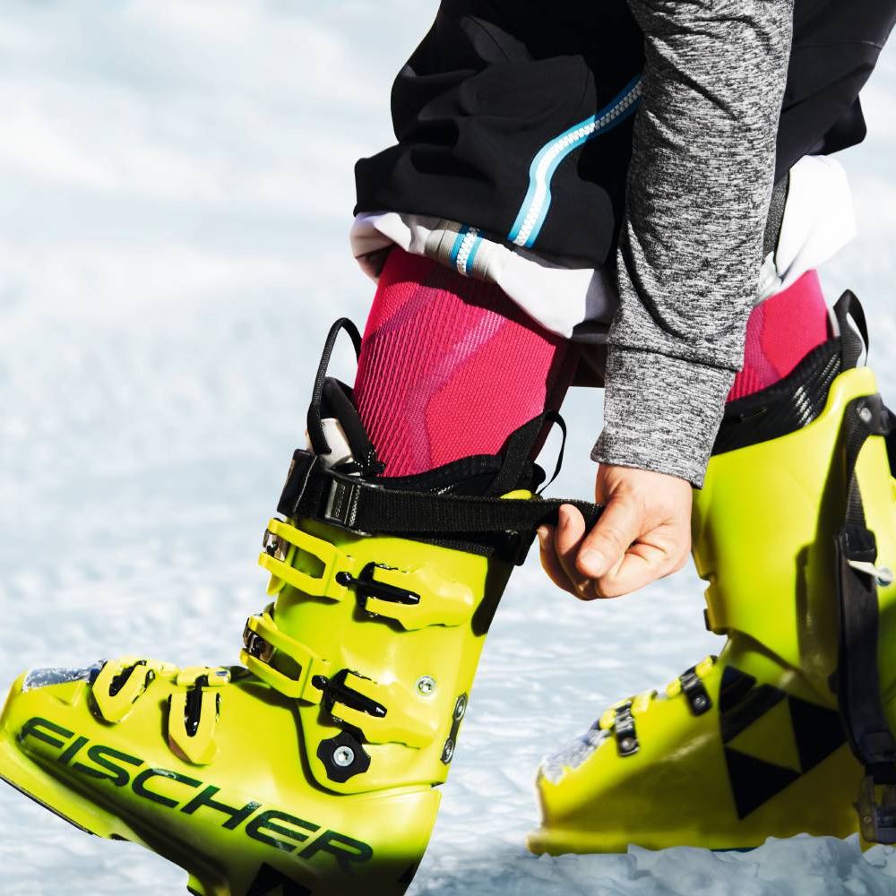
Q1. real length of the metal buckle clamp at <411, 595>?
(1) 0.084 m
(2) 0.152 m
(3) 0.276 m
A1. 1

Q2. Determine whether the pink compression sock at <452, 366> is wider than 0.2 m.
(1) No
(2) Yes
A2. 1

